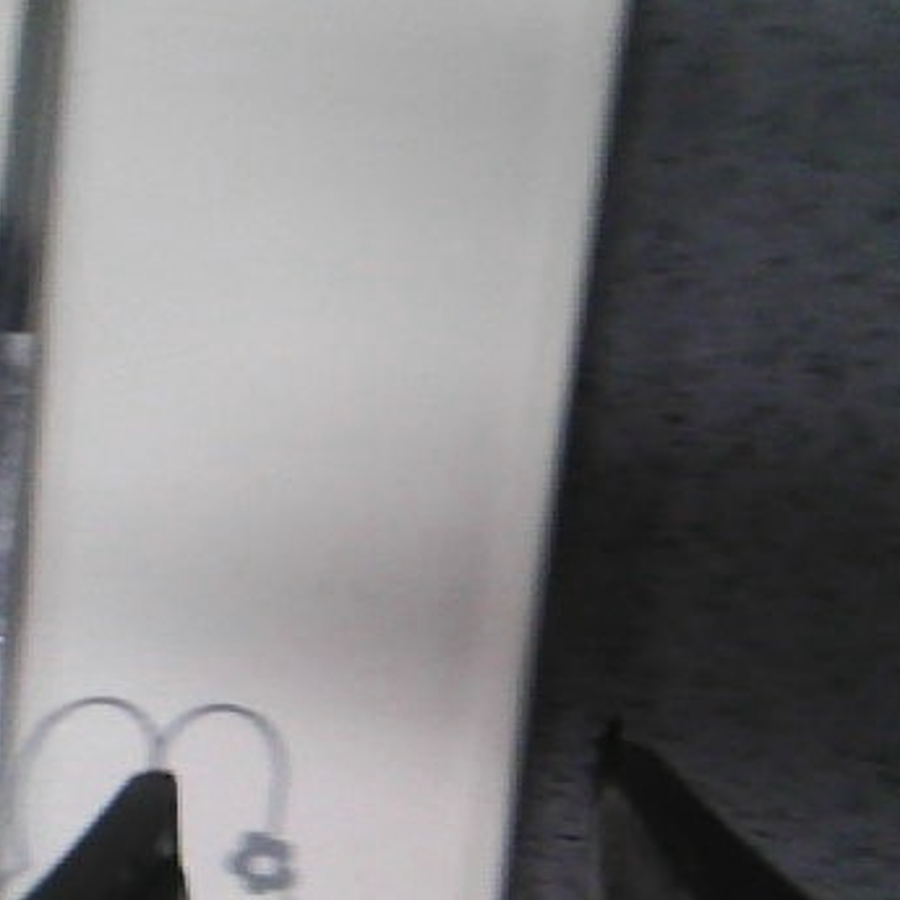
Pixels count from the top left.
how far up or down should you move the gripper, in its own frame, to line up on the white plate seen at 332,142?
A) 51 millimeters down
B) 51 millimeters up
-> B
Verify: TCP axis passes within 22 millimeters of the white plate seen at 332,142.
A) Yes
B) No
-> B
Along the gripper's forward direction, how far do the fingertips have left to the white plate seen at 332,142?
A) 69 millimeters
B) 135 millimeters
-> B
